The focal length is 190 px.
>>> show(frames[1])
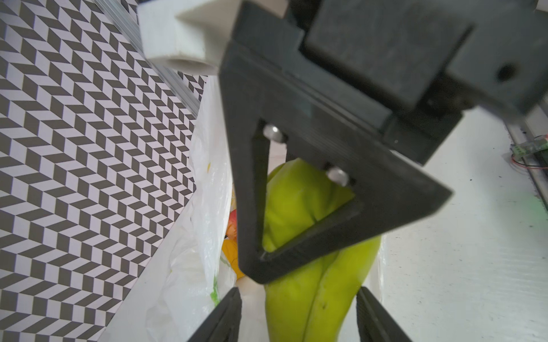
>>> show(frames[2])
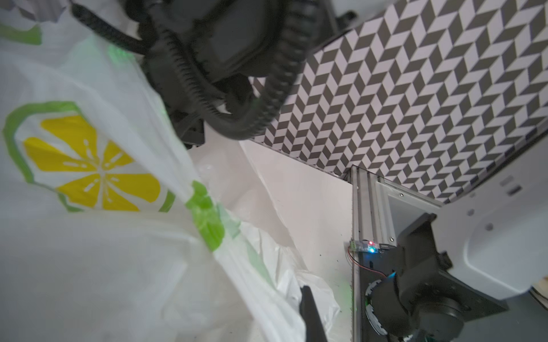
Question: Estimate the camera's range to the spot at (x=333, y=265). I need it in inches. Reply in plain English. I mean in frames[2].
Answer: The camera is separated from the spot at (x=333, y=265) by 11.6 inches.

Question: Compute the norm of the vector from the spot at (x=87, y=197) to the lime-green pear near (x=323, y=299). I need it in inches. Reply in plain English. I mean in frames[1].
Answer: The spot at (x=87, y=197) and the lime-green pear near (x=323, y=299) sit about 21.5 inches from each other.

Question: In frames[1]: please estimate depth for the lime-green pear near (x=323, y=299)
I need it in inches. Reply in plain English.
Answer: Judging by eye, the lime-green pear near (x=323, y=299) is 3.0 inches from the camera.

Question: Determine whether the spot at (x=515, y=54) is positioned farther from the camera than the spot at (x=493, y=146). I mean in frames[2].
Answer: nope

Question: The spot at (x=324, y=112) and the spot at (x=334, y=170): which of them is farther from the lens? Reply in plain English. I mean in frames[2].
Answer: Of the two, the spot at (x=324, y=112) and the spot at (x=334, y=170), the farther is the spot at (x=334, y=170).

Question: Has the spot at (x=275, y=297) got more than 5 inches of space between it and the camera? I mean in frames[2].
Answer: nope

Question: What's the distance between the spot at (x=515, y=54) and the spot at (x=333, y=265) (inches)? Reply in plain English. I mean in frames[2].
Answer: The estimated distance from the spot at (x=333, y=265) to the spot at (x=515, y=54) is 17.5 inches.

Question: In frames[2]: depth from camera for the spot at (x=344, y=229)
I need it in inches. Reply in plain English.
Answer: The spot at (x=344, y=229) sits 13.6 inches from the camera.

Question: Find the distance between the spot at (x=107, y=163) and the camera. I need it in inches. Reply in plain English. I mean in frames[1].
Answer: Looking through the camera, the spot at (x=107, y=163) is about 16.9 inches away.

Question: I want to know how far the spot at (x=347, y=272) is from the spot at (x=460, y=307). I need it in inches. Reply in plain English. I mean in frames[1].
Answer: distance from the spot at (x=347, y=272) to the spot at (x=460, y=307) is roughly 8.0 inches

